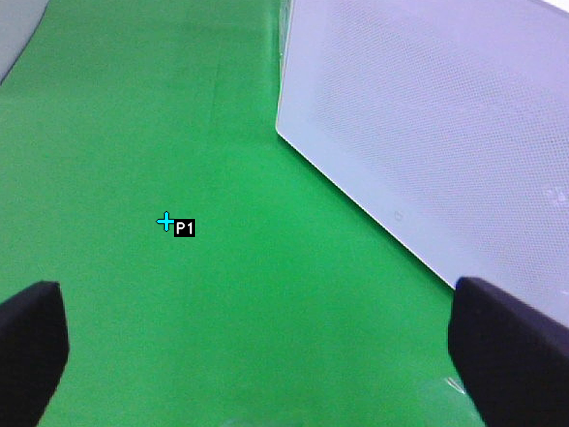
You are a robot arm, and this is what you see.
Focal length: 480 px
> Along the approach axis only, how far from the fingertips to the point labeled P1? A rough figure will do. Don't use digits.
thirty-two centimetres
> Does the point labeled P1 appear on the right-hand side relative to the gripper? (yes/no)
no
